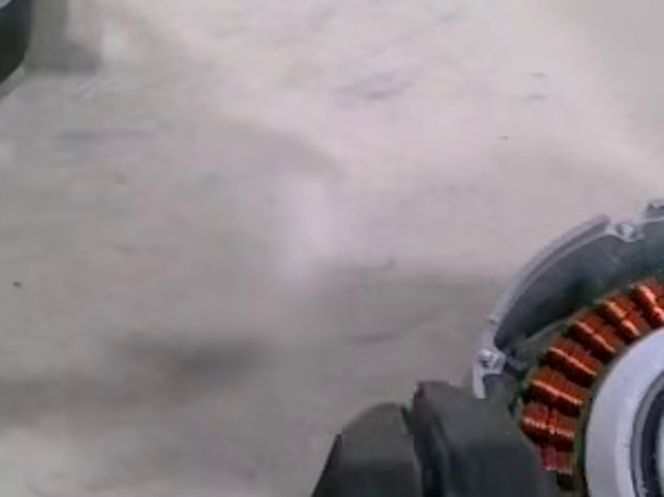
How far from the camera would you say pixel (x=278, y=251) is? Round it. Write numbers in words. Sixteen centimetres.
Next, the distance between pixel (x=539, y=294) and pixel (x=121, y=260). Round it. Write numbers in words. Seven centimetres.
Work out which of pixel (x=264, y=363) and pixel (x=636, y=106) is closer to the camera. Pixel (x=264, y=363).
Measure the straight-line distance from pixel (x=636, y=106) to pixel (x=535, y=303). Round it. Write numbers in words. Nine centimetres.
I want to know how far pixel (x=535, y=303) is from the camera. Round it. Write numbers in words. Thirteen centimetres.
For this image, determine the depth of pixel (x=539, y=294). Round it. Write numbers in words. Thirteen centimetres.
how far is pixel (x=81, y=319) from pixel (x=264, y=363) in real life
Round it. Write numbers in words. Three centimetres.
